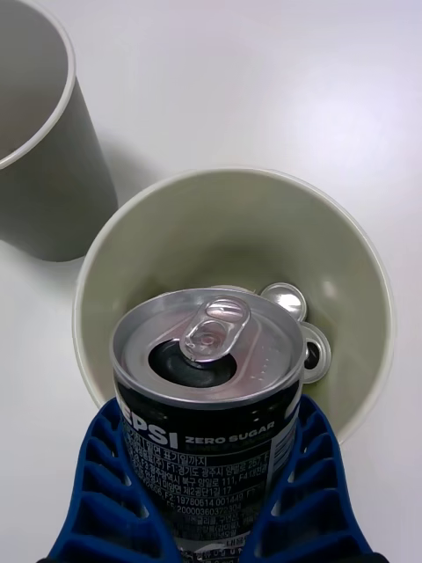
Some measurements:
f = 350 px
**Need depth of the surface at x=87, y=281 from the camera.**
9.2 inches

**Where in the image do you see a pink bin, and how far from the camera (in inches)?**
not in view

**Find a green bin. Give the pixel, then the depth in inches.**
x=352, y=265, 10.0 inches

**Estimate the camera's range to the surface at x=323, y=140.**
20.6 inches

